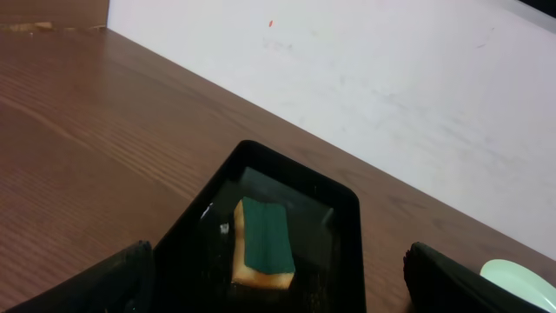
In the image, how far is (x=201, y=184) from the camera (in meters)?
0.352

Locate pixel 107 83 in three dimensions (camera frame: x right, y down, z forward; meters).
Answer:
(-0.277, -0.118, 0.447)

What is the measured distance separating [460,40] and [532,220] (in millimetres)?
408

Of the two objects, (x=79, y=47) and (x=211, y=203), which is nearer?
(x=211, y=203)

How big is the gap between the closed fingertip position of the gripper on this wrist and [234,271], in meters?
0.177

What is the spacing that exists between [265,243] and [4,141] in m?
0.284

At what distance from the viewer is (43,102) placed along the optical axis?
352 mm

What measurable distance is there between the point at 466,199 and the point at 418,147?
15.9 cm

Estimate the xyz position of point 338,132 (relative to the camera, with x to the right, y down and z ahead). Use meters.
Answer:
(0.122, -0.051, 0.593)

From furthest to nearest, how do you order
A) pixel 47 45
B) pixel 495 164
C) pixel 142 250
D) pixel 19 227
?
pixel 495 164, pixel 47 45, pixel 19 227, pixel 142 250

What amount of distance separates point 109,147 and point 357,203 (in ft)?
1.054

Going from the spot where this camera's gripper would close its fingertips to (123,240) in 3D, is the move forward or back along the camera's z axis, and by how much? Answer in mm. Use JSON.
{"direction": "forward", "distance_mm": 158}

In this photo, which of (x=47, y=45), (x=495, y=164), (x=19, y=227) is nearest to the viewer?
(x=19, y=227)

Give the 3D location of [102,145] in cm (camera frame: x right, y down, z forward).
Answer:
(-21.3, -1.4, 33.6)

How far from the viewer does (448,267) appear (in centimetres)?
7.4

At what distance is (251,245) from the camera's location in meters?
0.261

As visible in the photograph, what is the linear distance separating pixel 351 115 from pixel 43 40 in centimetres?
56.5

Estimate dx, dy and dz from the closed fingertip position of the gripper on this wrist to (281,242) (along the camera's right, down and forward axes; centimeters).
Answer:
(0.2, 5.0, 18.2)

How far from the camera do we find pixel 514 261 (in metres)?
0.527

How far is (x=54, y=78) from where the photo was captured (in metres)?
0.401

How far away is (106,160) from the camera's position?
12.58 inches

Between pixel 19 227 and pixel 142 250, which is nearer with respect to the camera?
pixel 142 250

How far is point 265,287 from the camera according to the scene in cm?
25.7

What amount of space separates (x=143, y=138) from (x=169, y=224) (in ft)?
0.486

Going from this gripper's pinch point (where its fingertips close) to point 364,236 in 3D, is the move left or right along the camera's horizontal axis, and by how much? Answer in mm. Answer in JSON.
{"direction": "right", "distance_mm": 121}

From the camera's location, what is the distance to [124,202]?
0.286 m

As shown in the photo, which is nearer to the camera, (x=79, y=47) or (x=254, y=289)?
(x=254, y=289)
